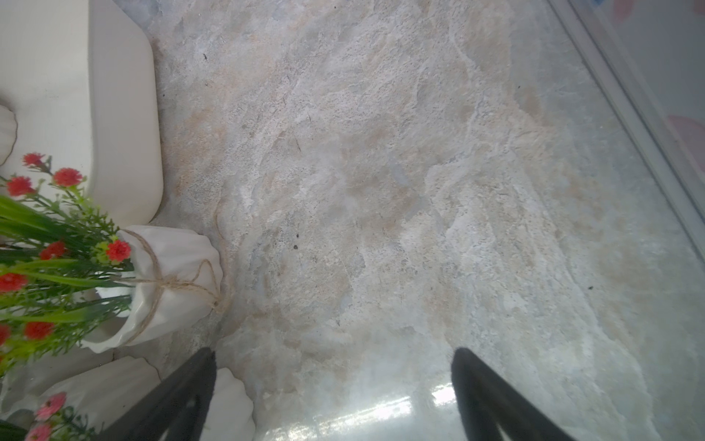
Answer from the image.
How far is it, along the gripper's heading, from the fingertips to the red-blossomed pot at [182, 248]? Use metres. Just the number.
0.13
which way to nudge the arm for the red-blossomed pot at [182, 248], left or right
left
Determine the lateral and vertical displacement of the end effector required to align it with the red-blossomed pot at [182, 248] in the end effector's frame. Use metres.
0.15 to the left, 0.04 down
